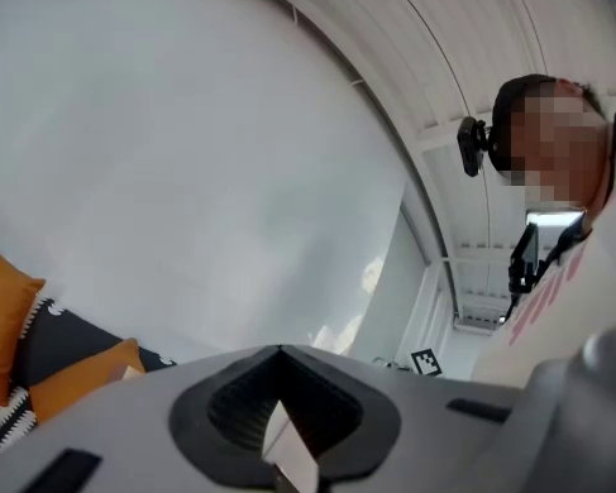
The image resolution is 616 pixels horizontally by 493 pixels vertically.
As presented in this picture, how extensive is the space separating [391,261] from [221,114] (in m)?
1.722

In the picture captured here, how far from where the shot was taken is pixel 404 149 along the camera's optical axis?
1600 mm

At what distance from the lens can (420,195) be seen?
72.24 inches

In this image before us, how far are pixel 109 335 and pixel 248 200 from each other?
67.9 cm

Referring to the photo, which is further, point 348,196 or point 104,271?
point 348,196

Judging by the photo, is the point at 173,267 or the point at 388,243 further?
the point at 388,243

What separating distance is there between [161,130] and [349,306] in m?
1.239

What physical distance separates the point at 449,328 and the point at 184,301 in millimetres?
4367

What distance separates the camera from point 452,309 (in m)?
3.228

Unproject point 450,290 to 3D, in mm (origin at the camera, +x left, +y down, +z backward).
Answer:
(-2513, 736, -2965)

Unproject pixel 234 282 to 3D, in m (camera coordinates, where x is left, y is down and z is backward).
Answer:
(0.271, 0.135, -0.666)

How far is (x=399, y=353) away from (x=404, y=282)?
3.051 ft

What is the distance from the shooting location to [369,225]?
1.237 meters

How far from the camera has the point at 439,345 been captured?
9.837 feet

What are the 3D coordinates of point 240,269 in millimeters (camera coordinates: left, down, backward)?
(251, 89, -684)

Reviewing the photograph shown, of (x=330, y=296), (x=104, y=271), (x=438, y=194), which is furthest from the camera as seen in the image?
(x=438, y=194)

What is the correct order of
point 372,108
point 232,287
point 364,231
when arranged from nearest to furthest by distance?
point 232,287 → point 364,231 → point 372,108

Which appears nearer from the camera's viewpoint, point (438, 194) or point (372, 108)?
point (372, 108)

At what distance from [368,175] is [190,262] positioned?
118.7cm

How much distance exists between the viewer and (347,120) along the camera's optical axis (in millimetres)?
1122

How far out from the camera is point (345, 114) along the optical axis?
112.1 cm

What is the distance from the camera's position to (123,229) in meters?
0.422

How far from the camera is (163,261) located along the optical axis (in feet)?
1.660
